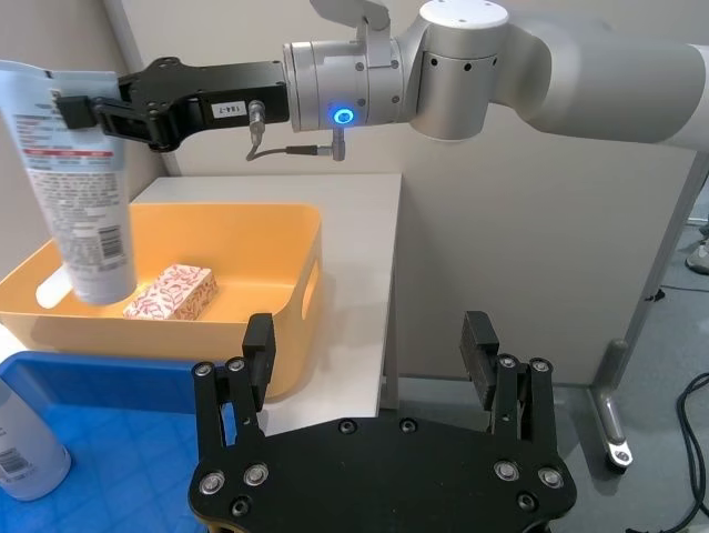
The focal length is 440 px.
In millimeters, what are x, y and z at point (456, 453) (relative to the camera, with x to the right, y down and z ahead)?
(28, 51, 119)

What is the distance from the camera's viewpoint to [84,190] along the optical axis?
0.943 ft

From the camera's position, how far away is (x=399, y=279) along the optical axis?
99.8 cm

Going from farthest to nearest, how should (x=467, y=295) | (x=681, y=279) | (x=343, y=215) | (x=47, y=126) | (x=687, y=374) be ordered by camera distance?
1. (x=681, y=279)
2. (x=687, y=374)
3. (x=467, y=295)
4. (x=343, y=215)
5. (x=47, y=126)

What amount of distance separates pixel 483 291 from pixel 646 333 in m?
0.835

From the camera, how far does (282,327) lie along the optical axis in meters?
0.367

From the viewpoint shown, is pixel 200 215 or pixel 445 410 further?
pixel 445 410

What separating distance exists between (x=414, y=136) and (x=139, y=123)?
0.606 meters

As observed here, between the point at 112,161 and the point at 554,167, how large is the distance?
74.9 centimetres

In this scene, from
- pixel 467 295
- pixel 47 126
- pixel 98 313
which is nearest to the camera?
pixel 47 126

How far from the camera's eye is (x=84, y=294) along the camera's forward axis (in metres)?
0.339

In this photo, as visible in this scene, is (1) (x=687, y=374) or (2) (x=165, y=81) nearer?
(2) (x=165, y=81)

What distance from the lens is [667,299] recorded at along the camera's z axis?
62.77 inches

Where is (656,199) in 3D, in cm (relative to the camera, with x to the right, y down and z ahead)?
(57.5, -12.8, 82.6)

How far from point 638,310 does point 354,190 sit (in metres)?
0.719

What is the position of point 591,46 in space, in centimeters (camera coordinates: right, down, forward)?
(15.7, -14.5, 28.6)

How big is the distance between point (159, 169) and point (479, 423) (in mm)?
990

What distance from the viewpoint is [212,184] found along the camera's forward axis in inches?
33.30

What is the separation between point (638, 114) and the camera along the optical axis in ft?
1.008

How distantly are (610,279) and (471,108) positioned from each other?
819 mm

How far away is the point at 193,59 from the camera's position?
0.736 m

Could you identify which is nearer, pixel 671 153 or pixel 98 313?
pixel 98 313

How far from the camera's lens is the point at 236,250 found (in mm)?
509
